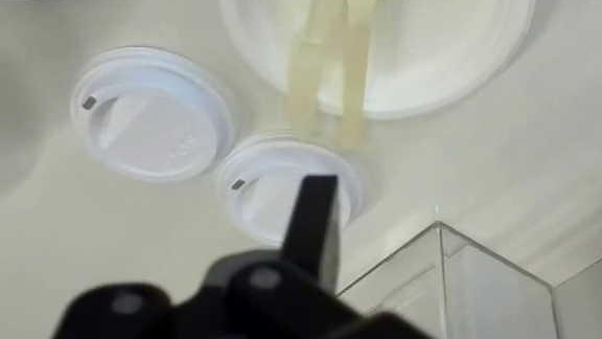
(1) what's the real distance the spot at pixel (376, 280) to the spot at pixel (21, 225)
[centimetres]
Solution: About 23 centimetres
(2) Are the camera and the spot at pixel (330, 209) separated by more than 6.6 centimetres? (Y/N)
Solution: Y
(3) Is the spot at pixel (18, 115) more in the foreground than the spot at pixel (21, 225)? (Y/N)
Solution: Y
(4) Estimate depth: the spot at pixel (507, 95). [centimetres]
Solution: About 41 centimetres
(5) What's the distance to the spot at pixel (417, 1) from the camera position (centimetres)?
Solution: About 38 centimetres
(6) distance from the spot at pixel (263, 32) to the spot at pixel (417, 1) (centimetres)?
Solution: About 8 centimetres
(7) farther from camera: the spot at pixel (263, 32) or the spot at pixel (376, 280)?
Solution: The spot at pixel (376, 280)
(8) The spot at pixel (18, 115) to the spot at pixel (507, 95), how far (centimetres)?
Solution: About 27 centimetres
